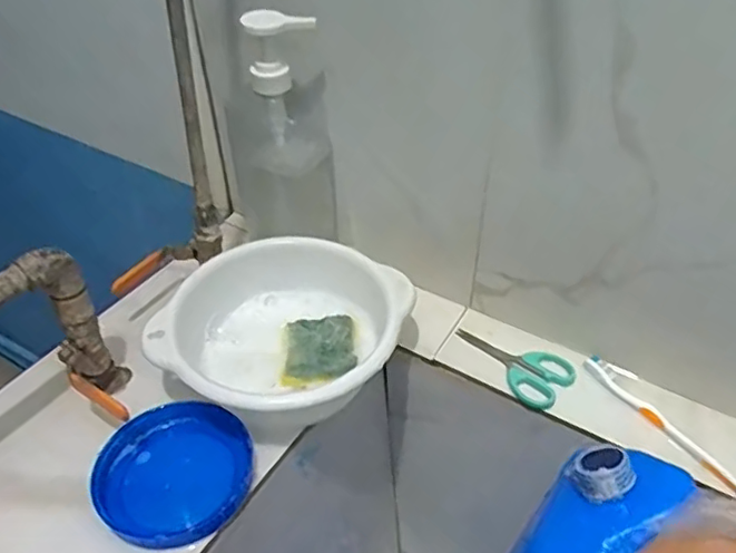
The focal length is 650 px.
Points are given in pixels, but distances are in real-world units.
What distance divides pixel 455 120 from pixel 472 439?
44.6 cm

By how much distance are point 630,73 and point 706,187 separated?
0.335 ft

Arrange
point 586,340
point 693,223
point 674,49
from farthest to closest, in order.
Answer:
point 586,340
point 693,223
point 674,49

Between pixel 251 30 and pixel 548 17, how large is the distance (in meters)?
0.24

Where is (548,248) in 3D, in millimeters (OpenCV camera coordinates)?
(167, -26, 591)

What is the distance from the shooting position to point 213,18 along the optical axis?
2.172 ft

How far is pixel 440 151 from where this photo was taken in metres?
0.58

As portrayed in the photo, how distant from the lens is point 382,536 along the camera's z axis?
854mm

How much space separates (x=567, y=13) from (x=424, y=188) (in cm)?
21.5

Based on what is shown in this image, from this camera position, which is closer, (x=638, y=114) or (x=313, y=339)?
(x=638, y=114)

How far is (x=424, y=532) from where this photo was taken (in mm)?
852

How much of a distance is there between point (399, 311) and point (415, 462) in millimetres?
339

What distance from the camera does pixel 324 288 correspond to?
67.1 cm

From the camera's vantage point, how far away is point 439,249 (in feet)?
2.17

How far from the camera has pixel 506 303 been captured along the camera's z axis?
0.65 m

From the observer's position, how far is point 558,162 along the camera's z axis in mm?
532

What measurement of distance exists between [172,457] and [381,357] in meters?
0.20

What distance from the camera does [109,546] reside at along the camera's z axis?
509 millimetres

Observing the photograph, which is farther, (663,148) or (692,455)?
(692,455)

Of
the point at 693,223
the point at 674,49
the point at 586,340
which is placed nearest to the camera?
the point at 674,49

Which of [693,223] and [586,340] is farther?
[586,340]

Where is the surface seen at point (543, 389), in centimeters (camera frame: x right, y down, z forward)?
(16.6, 10.6, 60.1)

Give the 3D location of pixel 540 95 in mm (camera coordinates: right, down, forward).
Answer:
(136, -142, 502)
